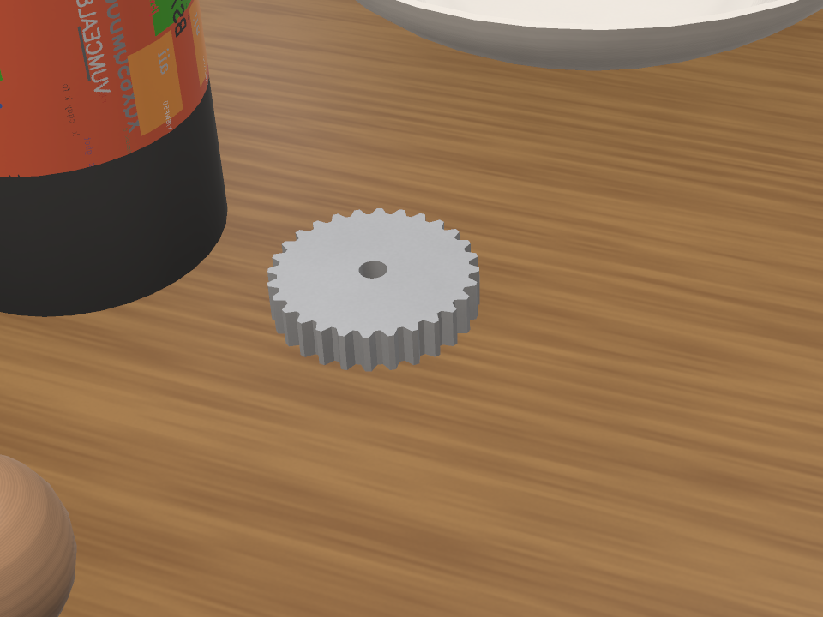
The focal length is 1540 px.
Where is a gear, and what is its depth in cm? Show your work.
Location: (374, 289)
Endpoints: (269, 298), (479, 282)
Span in pixels = √((479 − 269)² + (298 − 282)²) = 211 px
Physical span ≈ 4.8 cm
Depth = focal length × physical span / span in pixels = 1540 × 4.8 / 211 = 35.0 cm
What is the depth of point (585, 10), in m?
0.466
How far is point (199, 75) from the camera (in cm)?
36.2
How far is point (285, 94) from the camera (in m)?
0.443
